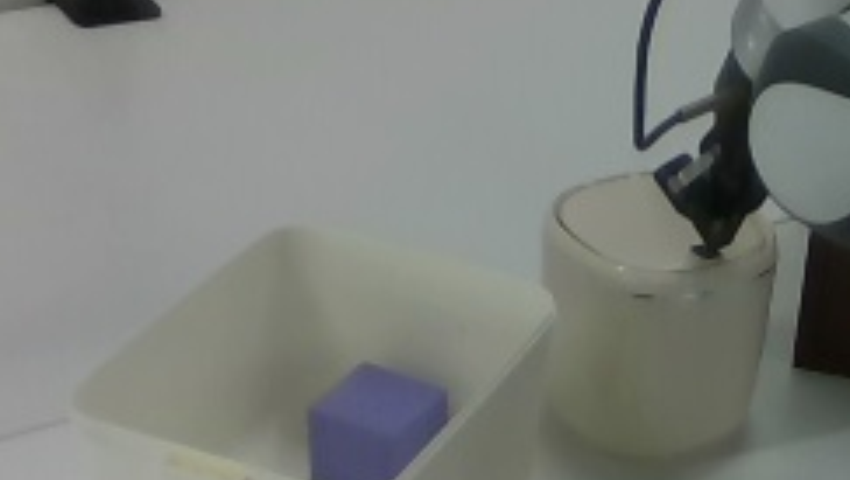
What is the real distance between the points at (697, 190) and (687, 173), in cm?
1.4
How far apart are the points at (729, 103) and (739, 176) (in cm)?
6.2
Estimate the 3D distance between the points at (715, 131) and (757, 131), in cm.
19.9
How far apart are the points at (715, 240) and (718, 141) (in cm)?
11.4
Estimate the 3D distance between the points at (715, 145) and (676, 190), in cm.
3.2
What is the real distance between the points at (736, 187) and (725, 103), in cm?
8.1
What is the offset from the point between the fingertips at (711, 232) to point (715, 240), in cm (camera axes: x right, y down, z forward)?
0.2, 0.5, -1.3
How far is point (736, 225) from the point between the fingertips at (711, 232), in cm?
2.6
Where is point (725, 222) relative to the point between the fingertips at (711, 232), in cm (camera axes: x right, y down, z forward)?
0.8, -0.3, -3.1
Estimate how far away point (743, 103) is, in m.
1.105
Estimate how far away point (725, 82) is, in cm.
111.6
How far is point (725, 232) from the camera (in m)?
1.234
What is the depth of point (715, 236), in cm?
124.2
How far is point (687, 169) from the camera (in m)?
1.152
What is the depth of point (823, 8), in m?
1.016
